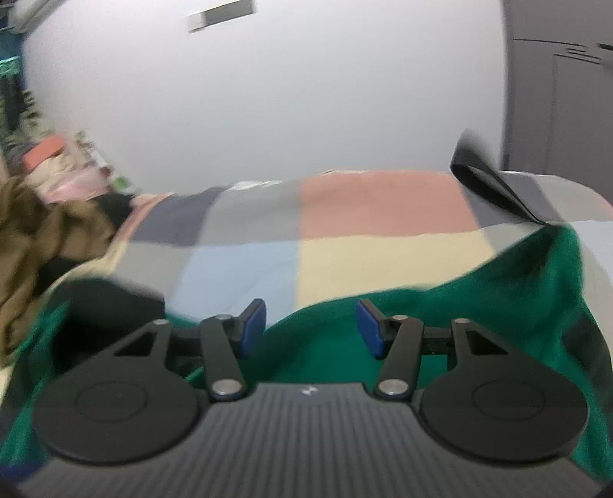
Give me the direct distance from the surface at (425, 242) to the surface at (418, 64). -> 47.8 inches
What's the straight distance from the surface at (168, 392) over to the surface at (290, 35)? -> 55.0 inches
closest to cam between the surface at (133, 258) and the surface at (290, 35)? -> the surface at (133, 258)
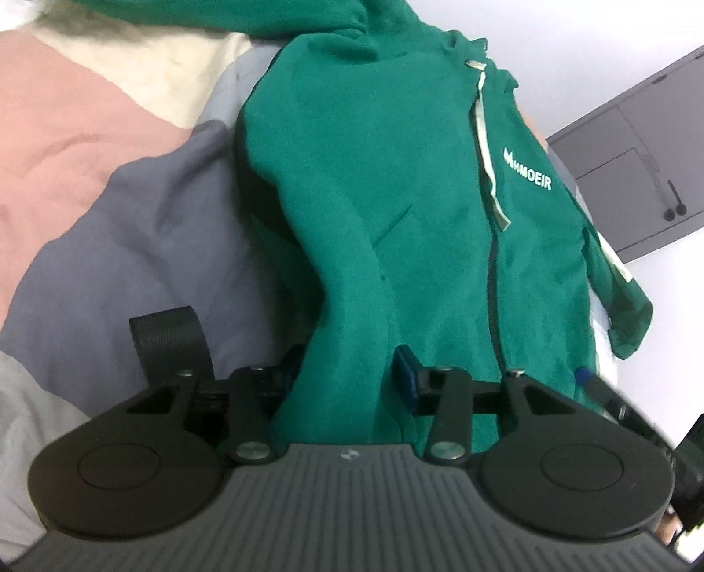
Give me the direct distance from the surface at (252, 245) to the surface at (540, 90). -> 72.3 inches
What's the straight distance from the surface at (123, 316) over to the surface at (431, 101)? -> 15.9 inches
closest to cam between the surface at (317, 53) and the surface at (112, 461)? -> the surface at (112, 461)
